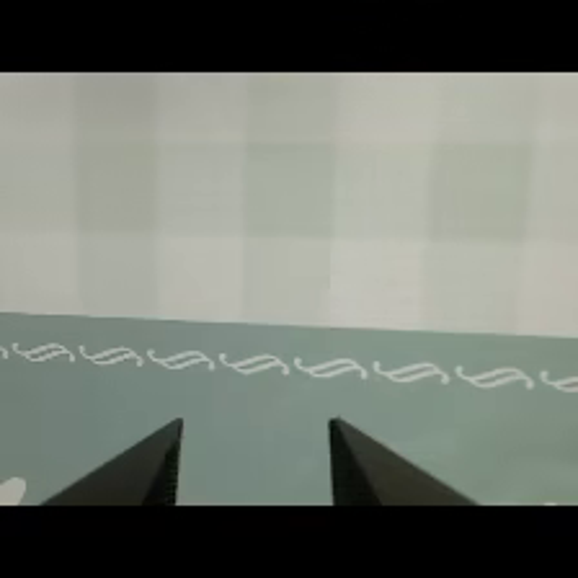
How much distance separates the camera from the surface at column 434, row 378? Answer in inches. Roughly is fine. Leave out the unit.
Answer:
10
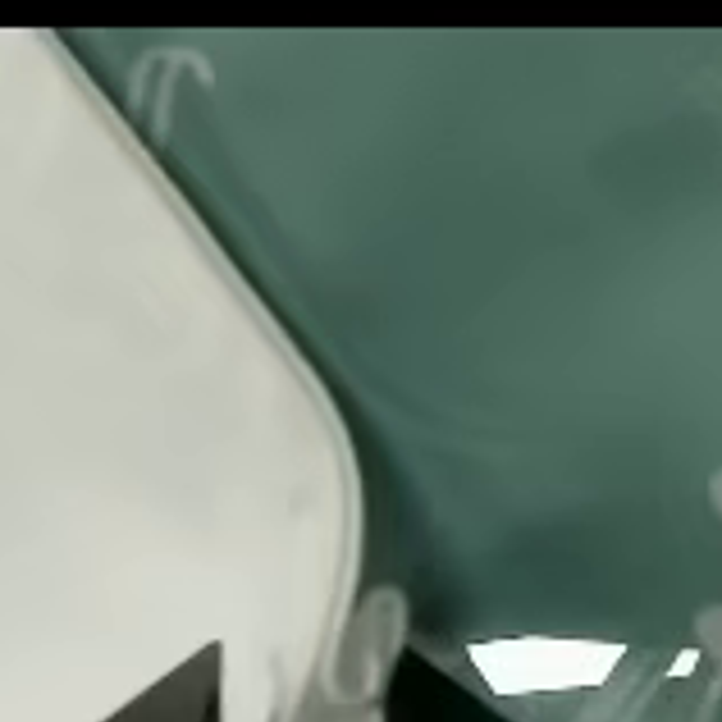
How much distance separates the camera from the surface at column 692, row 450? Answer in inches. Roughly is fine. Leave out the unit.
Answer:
4
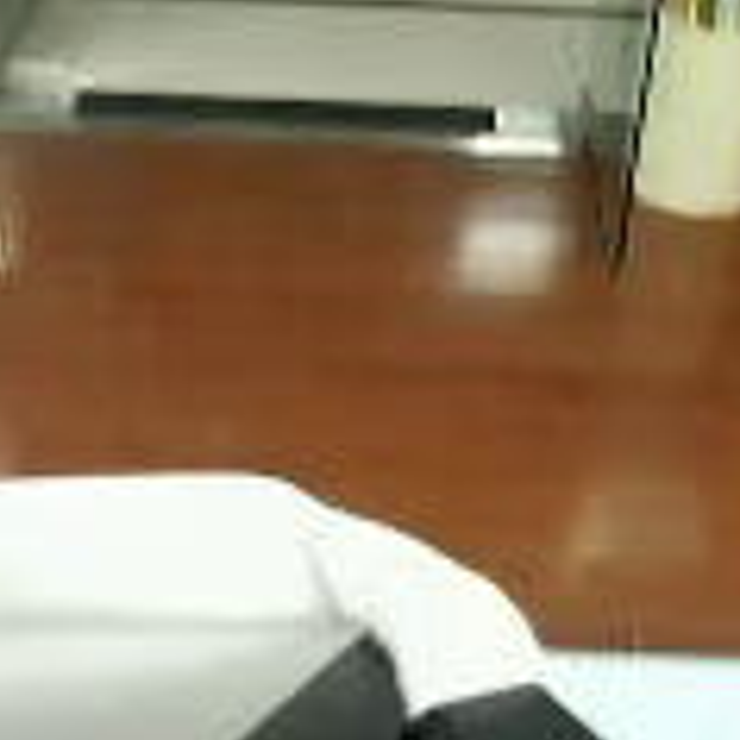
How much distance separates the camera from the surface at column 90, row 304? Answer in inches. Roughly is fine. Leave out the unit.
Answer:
87
